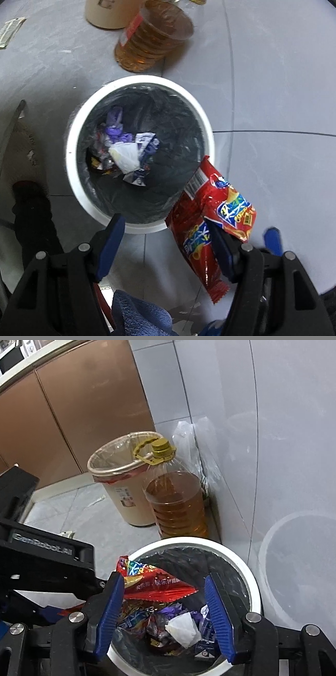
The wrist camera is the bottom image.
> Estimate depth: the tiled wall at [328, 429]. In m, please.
0.078 meters
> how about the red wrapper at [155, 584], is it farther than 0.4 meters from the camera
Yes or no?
no
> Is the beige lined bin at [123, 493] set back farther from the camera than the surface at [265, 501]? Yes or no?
yes
